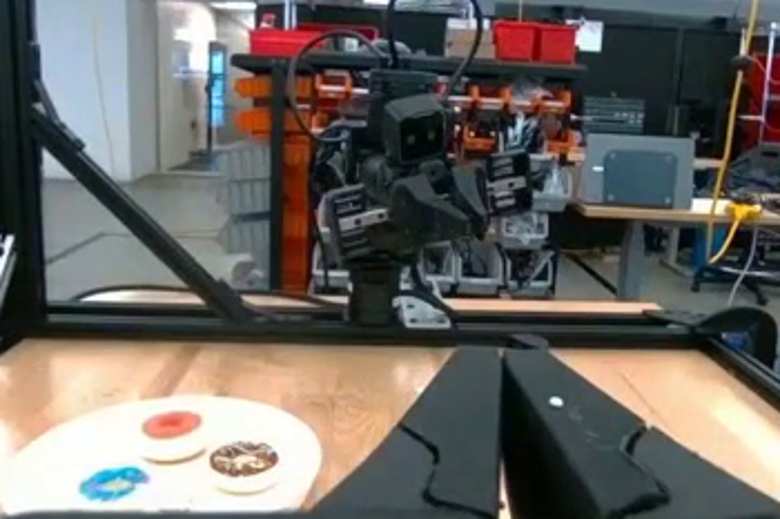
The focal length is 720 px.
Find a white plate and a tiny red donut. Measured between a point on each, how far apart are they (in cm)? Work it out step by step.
White plate: pixel (94, 444), depth ≈ 49.1 cm
Tiny red donut: pixel (172, 424), depth ≈ 52.6 cm
Gap across the image ≈ 4.1 cm
Depth gap = 52.6 - 49.1 = 3.5 cm
Distance = √(gap across the image² + depth gap²) = √(4.1² + 3.5²) = 5.4 cm
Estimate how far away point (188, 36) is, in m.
5.047
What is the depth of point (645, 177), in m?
2.306
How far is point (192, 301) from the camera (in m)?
0.809
